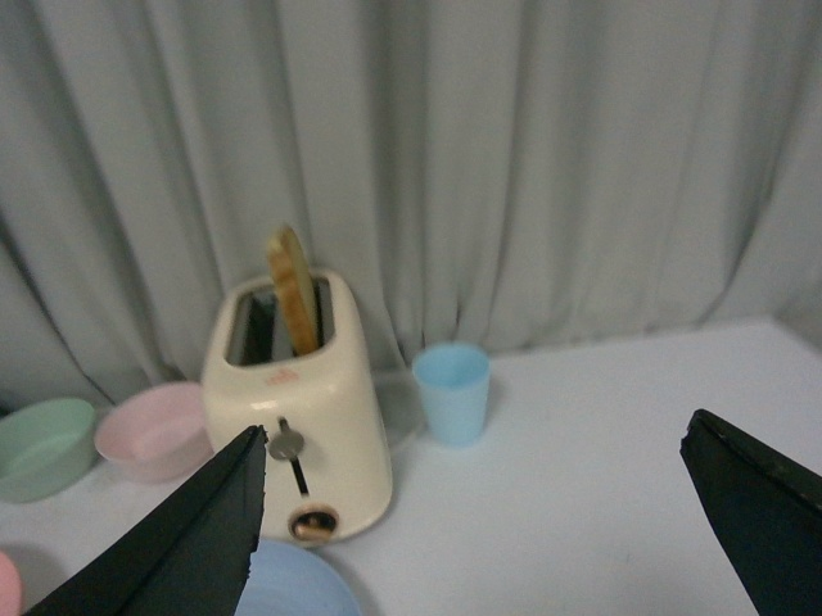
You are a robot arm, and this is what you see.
Suppose the toaster stays put and the gripper edges right from the camera's view. Does the gap between them shrink?
No.

If the photo is rotated 180 degrees, on which side of the toaster does the light blue cup appear, left or right?
Left.

